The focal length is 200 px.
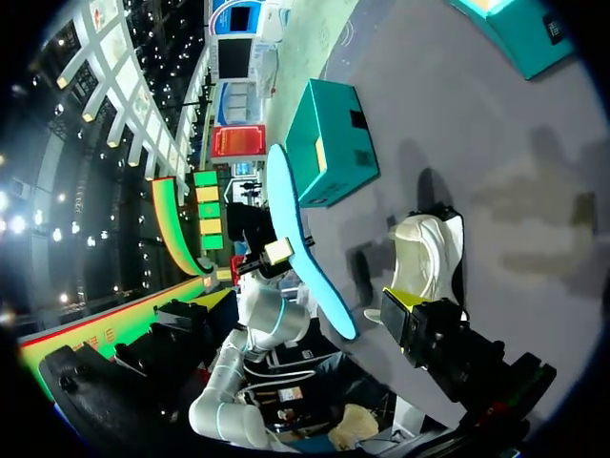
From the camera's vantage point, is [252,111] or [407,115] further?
[252,111]

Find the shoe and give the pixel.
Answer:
(423, 253)

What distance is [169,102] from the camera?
543.5 cm

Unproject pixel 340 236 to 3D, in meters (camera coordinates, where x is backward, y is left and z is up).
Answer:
(-0.704, -0.110, -0.058)

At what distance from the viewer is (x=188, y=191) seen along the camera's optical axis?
6.862m

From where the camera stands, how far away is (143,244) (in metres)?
5.064

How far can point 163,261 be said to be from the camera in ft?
19.722

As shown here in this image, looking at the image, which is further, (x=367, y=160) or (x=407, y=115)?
(x=367, y=160)

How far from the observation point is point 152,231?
5542mm

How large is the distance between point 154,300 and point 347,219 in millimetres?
7477

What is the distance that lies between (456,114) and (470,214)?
0.163m

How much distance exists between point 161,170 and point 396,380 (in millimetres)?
8709

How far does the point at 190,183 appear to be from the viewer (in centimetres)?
688.0

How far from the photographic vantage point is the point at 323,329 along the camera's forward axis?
0.935 m

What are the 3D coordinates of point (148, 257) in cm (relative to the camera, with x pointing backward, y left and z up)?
(-524.6, 554.3, -129.4)

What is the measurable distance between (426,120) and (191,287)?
8.463 m

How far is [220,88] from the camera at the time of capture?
6.273 metres

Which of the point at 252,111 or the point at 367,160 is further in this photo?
the point at 252,111
